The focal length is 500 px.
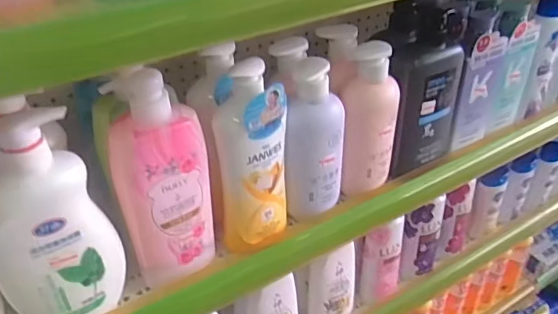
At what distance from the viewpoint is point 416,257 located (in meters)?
0.861

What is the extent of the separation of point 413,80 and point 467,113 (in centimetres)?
11.6

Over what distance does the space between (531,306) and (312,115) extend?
3.977 ft

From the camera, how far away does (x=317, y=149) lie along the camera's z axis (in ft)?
1.881

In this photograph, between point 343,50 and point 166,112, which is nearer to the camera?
point 166,112

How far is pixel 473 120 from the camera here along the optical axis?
0.714 meters

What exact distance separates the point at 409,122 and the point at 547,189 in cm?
52.4

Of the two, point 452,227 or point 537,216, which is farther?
point 537,216

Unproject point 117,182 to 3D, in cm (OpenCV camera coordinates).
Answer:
(-15.3, 2.4, 46.7)

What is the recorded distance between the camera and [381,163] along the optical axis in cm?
64.2

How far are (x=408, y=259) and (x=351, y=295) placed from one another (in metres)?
0.130

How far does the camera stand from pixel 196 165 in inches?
19.21

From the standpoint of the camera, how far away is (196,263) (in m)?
0.555

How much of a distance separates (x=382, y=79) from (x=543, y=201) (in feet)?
2.046

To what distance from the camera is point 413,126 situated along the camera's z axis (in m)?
0.644

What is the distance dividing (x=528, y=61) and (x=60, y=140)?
63.4 centimetres

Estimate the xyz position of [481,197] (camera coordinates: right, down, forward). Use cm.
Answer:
(37.1, 7.4, 90.8)

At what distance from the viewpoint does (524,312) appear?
143.3cm

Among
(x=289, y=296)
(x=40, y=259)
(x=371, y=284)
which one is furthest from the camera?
(x=371, y=284)

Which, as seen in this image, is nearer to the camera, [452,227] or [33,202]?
[33,202]

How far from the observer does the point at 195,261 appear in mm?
551

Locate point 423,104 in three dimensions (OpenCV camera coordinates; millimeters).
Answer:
(186, -68, 639)

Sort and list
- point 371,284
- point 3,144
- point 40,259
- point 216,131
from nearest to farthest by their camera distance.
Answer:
1. point 3,144
2. point 40,259
3. point 216,131
4. point 371,284
